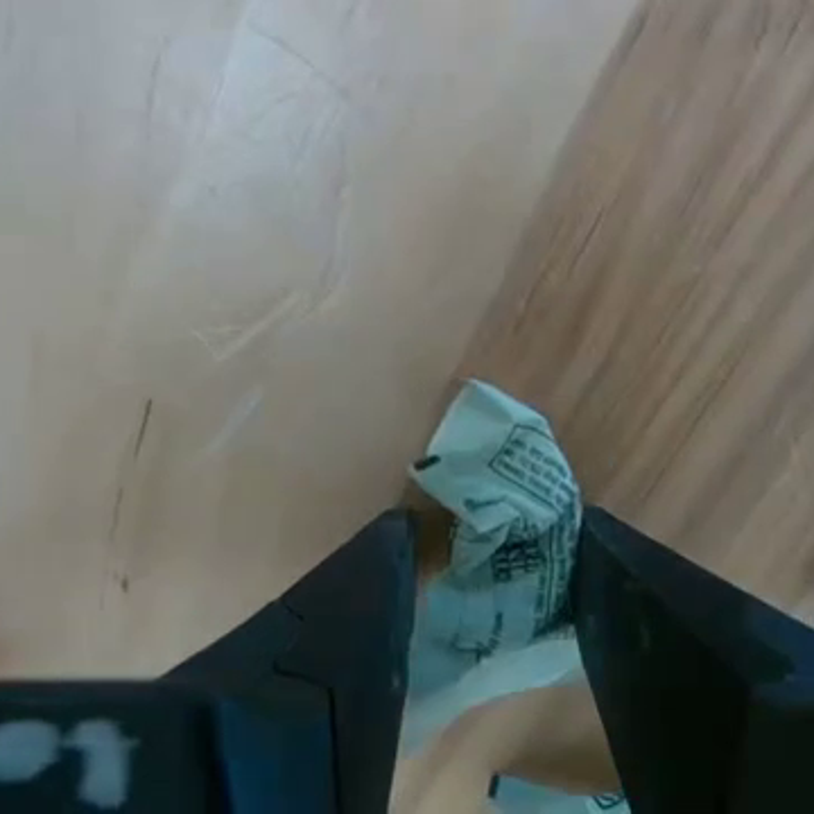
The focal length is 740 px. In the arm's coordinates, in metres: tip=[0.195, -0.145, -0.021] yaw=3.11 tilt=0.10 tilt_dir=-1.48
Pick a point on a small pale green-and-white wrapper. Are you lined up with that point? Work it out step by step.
Small pale green-and-white wrapper: at (505, 532)
Where the gripper would land: (495, 542)
Error right in the image ≈ 0.001 m
Error up in the image ≈ 0.006 m
Image right, in the arm's axes = (cos(yaw), sin(yaw)) = (cos(3.11), sin(3.11)) = (-1.000, 0.032)
Image up, in the arm's axes = (-sin(yaw), cos(yaw)) = (-0.032, -1.000)
Move = error right × image right + error up × image up = 0.001 × (-1.000, 0.032) + 0.006 × (-0.032, -1.000) = (-0.001, -0.006) m
Goal = tip + move = (0.195, -0.145) + (-0.001, -0.006) = (0.194, -0.151) m
Length of the move = √((-0.001)² + (-0.006)²) = 0.006 m
Lined up (within 0.02 m)? 0.006 < 0.02, so yes
